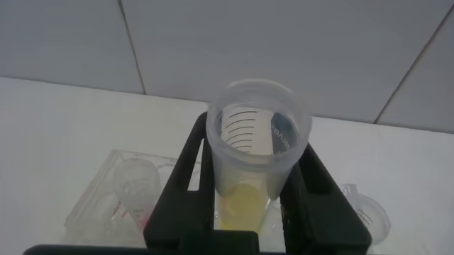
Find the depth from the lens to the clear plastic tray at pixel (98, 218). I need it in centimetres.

Approximately 26.3 cm.

